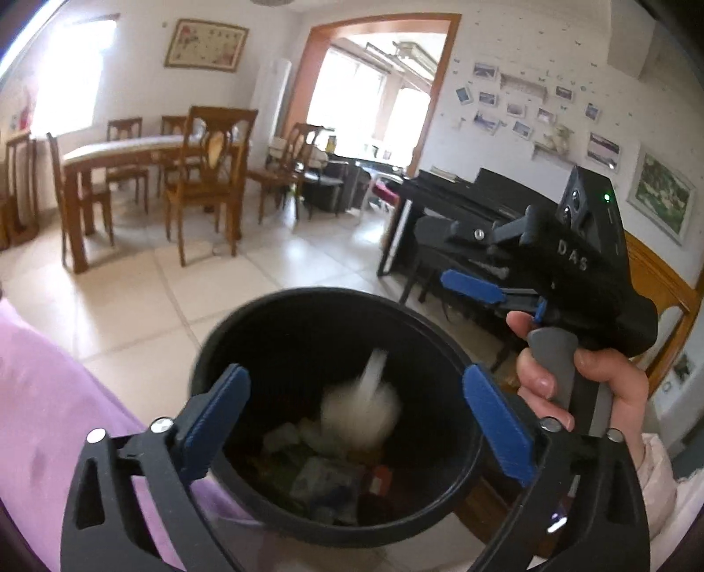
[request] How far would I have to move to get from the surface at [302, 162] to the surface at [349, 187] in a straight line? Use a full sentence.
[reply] The vector from the surface at [302, 162] to the surface at [349, 187] has a length of 0.68 meters.
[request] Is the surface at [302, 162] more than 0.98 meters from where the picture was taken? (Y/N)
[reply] Y.
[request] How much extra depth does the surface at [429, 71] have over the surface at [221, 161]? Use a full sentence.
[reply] Along the optical axis, the surface at [429, 71] lies beyond the surface at [221, 161] by 1.50 meters.
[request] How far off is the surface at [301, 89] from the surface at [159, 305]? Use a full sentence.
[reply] The real-world distance between the surface at [159, 305] and the surface at [301, 89] is approximately 2.98 meters.
